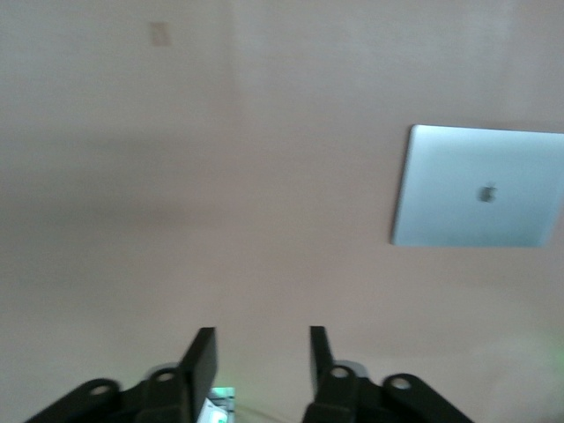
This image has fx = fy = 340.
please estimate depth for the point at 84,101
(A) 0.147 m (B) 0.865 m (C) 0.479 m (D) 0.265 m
C
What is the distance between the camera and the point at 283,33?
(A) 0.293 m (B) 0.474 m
B
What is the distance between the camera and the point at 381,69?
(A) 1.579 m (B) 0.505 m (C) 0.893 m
B
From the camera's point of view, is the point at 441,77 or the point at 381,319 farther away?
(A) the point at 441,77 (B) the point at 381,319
B
